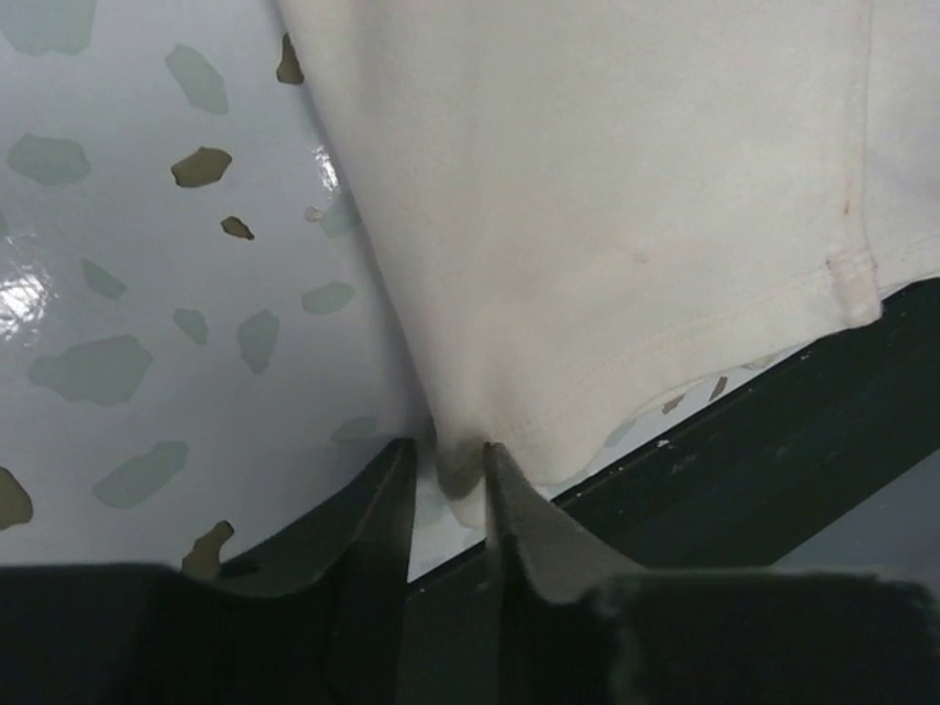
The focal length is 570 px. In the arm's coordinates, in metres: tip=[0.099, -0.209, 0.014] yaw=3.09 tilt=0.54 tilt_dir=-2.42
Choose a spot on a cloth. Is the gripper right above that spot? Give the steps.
Cloth: pixel (614, 204)
Where the gripper would land: (447, 451)
Error right in the image ≈ 0.045 m
Error up in the image ≈ 0.059 m
Image right, in the arm's axes = (cos(yaw), sin(yaw)) = (cos(3.09), sin(3.09)) = (-0.999, 0.052)
Image up, in the arm's axes = (-sin(yaw), cos(yaw)) = (-0.052, -0.999)
Move = error right · image right + error up · image up = 0.045 · (-0.999, 0.052) + 0.059 · (-0.052, -0.999) = (-0.048, -0.057) m
Goal = tip + move = (0.099, -0.209) + (-0.048, -0.057) = (0.051, -0.266) m
Length of the move = √((-0.048)² + (-0.057)²) = 0.075 m
Lined up (within 0.02 m)? 0.075 ≥ 0.02, so no
